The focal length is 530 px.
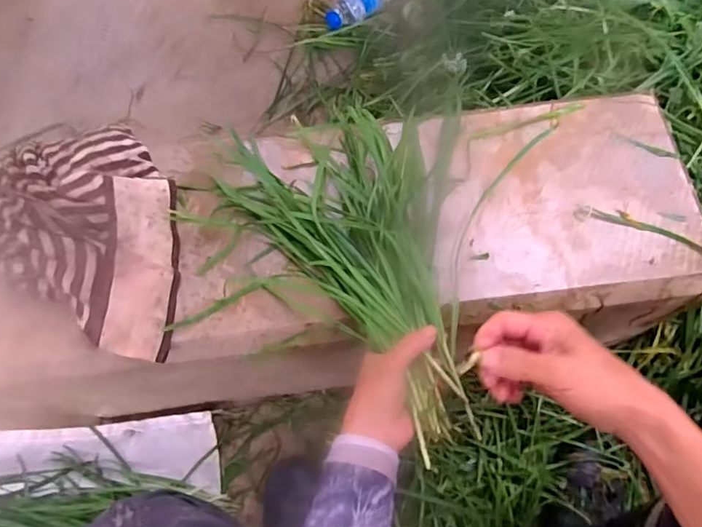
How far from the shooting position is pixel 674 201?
564 millimetres

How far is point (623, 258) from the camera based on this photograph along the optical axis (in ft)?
1.781

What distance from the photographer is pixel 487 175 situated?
58.0 centimetres

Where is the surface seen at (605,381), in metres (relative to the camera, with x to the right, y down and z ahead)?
(0.174, 0.081, 0.354)

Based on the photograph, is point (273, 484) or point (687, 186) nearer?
point (687, 186)

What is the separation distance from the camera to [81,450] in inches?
31.81

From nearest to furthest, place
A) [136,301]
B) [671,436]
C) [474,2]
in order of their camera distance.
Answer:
1. [671,436]
2. [136,301]
3. [474,2]

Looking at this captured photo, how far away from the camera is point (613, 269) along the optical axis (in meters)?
0.538

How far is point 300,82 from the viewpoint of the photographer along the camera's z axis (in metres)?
1.058

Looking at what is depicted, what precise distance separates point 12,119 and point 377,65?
728mm

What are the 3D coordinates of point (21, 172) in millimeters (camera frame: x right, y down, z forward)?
(-360, -100, 604)

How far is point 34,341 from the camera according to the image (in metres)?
0.552

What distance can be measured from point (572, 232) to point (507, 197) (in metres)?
0.079

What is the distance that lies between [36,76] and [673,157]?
118.8 centimetres

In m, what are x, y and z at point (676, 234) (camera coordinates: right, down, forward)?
(0.350, -0.032, 0.549)

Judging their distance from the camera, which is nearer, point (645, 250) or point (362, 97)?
point (645, 250)

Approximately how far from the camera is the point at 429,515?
0.712 meters

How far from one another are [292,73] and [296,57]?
0.040m

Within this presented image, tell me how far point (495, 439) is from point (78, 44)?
1.151 meters

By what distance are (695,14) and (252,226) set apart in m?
0.792

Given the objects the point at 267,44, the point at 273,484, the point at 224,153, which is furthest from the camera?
the point at 267,44

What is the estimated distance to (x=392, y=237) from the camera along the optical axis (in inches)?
20.98

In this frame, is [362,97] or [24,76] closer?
[362,97]
